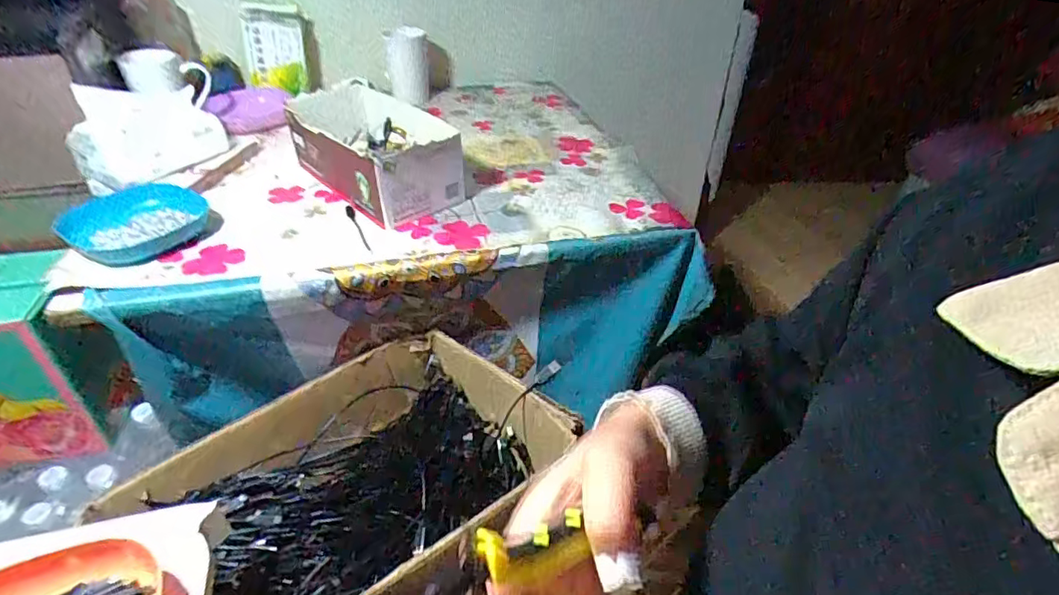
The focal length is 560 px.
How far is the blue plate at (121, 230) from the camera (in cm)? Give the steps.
Edges: (66, 244), (208, 202)
Real span ~ 17.0 cm
Apparent span = sqrt((208 - 66)**2 + (244 - 202)**2) = 148 px
Depth = focal length * real span / apparent span = 560 * 17.0 / 148 = 64.3 cm
